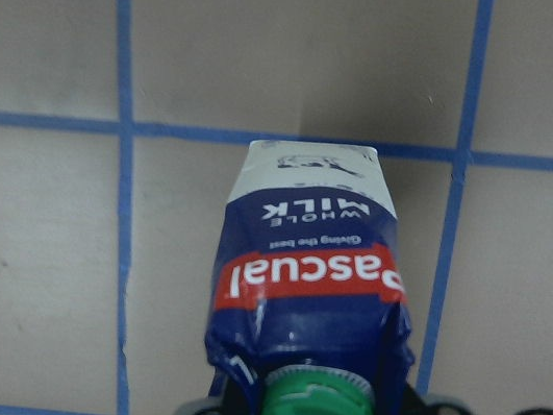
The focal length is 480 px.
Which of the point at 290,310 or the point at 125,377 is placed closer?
the point at 290,310

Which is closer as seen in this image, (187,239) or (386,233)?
(386,233)

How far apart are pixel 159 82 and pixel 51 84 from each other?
0.248 feet

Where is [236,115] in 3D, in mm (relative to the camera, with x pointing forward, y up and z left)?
(336, 64, 28)

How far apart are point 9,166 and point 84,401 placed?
0.651ft

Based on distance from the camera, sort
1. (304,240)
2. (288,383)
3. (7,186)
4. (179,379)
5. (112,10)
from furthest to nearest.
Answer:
(179,379)
(7,186)
(112,10)
(304,240)
(288,383)

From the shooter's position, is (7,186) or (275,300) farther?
(7,186)

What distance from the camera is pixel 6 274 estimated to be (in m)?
0.370

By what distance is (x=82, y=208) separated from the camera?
0.355 m

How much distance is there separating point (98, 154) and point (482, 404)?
13.98 inches

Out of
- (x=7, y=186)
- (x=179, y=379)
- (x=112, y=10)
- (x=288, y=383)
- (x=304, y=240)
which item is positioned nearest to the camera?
(x=288, y=383)

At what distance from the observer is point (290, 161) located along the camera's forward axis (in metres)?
0.227

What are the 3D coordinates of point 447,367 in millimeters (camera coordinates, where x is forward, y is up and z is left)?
(384, -126, -134)

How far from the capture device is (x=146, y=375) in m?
0.390

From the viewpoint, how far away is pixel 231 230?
0.176m

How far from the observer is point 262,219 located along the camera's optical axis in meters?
0.174

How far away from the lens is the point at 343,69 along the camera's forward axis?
1.075 ft

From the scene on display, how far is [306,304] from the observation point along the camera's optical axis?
143 millimetres

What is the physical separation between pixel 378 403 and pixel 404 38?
0.831ft

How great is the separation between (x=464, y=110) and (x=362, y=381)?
0.813ft

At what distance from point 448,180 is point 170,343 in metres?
0.244

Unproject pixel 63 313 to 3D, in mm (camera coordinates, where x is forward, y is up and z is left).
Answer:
(377, -82, 166)

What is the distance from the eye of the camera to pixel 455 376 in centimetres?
38.6
